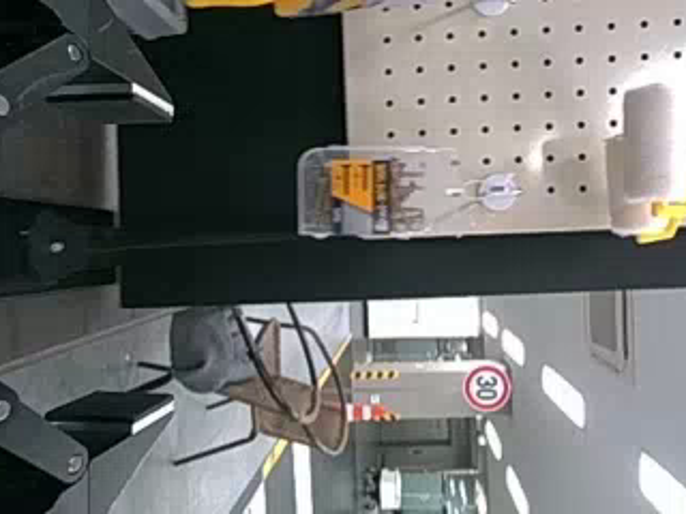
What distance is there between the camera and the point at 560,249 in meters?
0.446

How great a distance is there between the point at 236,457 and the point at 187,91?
8.939 feet

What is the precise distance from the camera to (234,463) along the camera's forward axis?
2.792 m

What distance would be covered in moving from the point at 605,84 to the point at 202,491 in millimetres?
2565

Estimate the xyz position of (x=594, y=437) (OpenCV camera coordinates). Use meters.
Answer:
(2.101, 1.516, 3.704)

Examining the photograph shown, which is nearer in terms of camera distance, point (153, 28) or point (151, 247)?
point (153, 28)

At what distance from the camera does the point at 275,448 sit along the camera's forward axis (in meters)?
3.461

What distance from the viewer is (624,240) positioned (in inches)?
17.17

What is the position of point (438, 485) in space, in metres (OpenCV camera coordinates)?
(1.275, 3.045, 6.102)

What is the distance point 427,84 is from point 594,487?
4.295m

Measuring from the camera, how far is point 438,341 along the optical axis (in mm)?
6944

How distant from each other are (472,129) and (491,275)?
0.475 ft

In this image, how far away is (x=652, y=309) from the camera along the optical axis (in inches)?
124.84

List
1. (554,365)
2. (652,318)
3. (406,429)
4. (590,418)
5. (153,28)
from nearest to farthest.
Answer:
(153,28), (652,318), (590,418), (554,365), (406,429)

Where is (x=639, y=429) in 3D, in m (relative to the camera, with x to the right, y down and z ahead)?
(2.148, 1.253, 3.181)

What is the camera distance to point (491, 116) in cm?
41.6

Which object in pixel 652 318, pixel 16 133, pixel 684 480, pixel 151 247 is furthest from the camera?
pixel 652 318

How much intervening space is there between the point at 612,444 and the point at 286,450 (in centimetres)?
255.3

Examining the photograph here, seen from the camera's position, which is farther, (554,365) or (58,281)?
(554,365)

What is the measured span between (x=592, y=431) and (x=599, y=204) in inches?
162.78

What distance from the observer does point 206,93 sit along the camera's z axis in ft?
1.653

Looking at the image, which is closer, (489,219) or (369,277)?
(489,219)

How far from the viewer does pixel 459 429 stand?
6.702 m
